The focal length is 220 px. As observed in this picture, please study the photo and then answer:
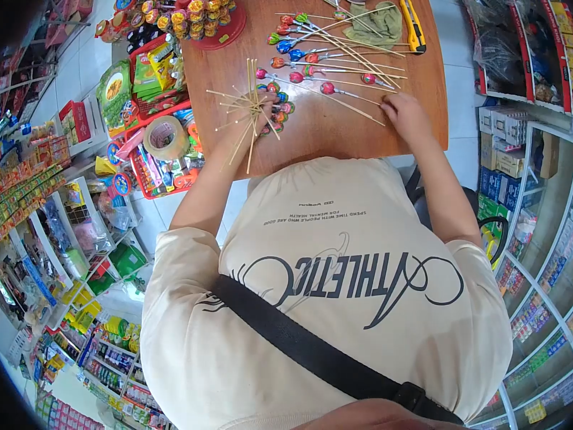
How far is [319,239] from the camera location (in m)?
0.192

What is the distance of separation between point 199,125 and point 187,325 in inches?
16.63

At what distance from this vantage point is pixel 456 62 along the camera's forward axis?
2.651 feet

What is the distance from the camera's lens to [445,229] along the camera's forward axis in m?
0.307

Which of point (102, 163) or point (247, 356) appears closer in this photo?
point (247, 356)

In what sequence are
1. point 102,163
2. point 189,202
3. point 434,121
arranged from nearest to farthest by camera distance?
point 189,202 < point 434,121 < point 102,163

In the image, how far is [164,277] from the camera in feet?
0.723

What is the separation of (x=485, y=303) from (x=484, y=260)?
11.6 cm

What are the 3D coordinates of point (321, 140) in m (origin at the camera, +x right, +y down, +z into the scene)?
(0.074, -0.159, 0.450)

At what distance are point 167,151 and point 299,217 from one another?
1.536ft

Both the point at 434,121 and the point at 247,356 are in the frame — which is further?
the point at 434,121

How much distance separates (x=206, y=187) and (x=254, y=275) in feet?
0.737

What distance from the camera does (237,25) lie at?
0.321m

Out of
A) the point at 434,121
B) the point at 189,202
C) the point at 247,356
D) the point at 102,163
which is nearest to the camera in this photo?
the point at 247,356

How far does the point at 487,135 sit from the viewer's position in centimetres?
91.9

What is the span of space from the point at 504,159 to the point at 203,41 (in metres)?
1.692

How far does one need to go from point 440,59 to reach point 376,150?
0.294 m

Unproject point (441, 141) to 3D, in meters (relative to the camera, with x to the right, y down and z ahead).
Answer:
(0.376, -0.176, 0.417)

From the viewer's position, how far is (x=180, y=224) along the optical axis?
35.2 cm

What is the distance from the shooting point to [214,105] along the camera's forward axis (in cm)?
41.6

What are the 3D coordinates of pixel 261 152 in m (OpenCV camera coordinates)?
(-0.056, -0.136, 0.470)

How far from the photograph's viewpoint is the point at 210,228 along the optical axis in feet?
1.183
